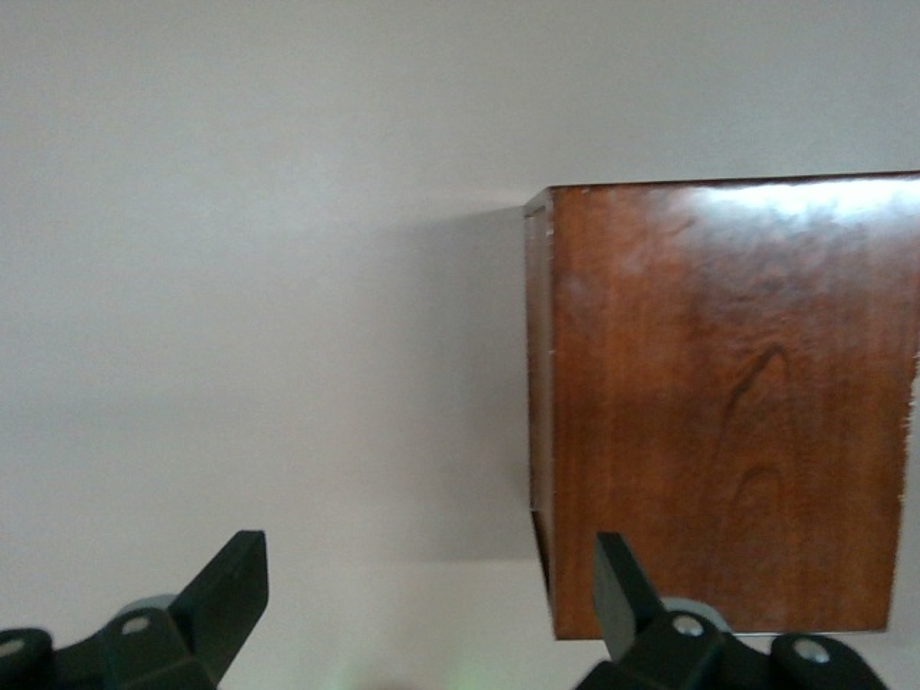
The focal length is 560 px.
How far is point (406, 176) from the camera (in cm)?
57.6
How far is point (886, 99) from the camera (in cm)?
55.1
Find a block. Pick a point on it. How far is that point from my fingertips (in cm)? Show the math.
Where the fingertips would meet: at (429, 562), depth ~ 16.4 cm
Block: at (723, 327), depth ~ 38.6 cm
Forward = object depth - fingertip depth = 38.6 - 16.4 = 22.2 cm
Right of the fingertips ~ 19.0 cm
Down from the fingertips ~ -7.9 cm
Total distance = sqrt(forward**2 + right**2 + down**2) = sqrt(22.2**2 + 19.0**2 + (-7.9)**2) = 30.3 cm
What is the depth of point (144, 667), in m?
0.097
